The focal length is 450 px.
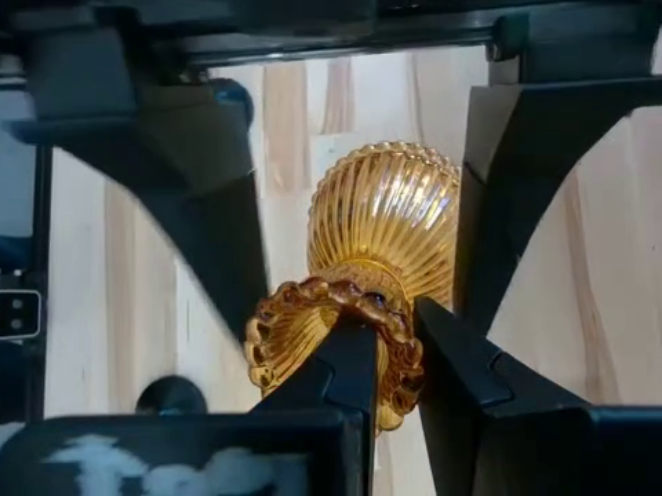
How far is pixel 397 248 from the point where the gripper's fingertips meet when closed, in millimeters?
26

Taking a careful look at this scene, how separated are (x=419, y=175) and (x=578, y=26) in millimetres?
59

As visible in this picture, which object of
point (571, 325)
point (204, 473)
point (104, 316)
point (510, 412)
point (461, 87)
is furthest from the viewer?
point (104, 316)

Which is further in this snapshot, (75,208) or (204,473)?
(75,208)

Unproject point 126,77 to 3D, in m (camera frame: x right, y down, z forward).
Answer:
(-0.040, -0.034, 0.090)

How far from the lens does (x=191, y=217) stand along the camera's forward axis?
0.356 ft

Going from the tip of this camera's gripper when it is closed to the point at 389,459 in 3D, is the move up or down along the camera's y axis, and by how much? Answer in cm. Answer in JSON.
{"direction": "down", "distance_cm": 15.2}

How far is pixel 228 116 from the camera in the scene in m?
0.122

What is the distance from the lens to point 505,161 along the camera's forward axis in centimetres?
9.4

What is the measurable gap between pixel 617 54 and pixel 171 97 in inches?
3.65

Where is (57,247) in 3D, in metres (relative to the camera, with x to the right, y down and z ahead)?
(-0.271, -0.001, 0.459)

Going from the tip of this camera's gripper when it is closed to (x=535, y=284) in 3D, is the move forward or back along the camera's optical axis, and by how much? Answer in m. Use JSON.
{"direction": "forward", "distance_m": 0.238}

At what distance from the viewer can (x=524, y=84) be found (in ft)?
0.283

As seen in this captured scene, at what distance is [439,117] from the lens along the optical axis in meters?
0.381

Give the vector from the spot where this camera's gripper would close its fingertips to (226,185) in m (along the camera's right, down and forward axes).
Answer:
(-0.043, -0.034, 0.005)

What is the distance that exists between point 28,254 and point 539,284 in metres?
0.483

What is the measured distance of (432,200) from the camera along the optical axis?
0.430 feet

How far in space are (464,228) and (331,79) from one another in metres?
0.336

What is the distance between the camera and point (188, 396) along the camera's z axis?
15.63 inches

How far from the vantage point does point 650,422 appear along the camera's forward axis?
34 mm

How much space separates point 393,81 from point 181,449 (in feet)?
1.319

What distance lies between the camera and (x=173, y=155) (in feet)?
0.319

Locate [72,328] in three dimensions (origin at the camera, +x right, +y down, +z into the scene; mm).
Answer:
(-248, 77, 444)

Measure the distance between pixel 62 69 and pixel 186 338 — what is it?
351 mm

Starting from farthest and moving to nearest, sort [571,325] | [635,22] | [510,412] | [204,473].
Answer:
[571,325] → [635,22] → [510,412] → [204,473]

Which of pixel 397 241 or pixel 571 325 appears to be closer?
pixel 397 241

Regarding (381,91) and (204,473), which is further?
(381,91)
